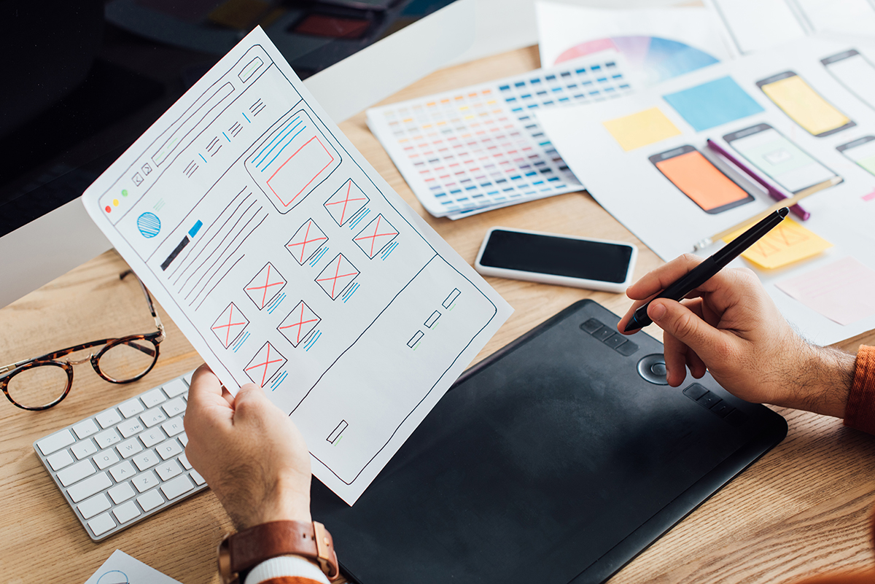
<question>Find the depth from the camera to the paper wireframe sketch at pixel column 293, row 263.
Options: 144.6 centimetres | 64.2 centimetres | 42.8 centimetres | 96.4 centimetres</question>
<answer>64.2 centimetres</answer>
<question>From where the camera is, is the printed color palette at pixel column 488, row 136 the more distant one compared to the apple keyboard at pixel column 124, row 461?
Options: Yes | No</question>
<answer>Yes</answer>
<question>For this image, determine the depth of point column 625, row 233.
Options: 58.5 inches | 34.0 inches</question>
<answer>34.0 inches</answer>
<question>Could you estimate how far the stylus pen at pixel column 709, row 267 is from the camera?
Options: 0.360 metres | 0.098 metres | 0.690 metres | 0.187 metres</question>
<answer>0.690 metres</answer>
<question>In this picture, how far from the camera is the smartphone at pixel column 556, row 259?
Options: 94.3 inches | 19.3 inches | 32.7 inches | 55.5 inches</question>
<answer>32.7 inches</answer>
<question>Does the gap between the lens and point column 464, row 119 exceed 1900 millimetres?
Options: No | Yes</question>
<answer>No</answer>
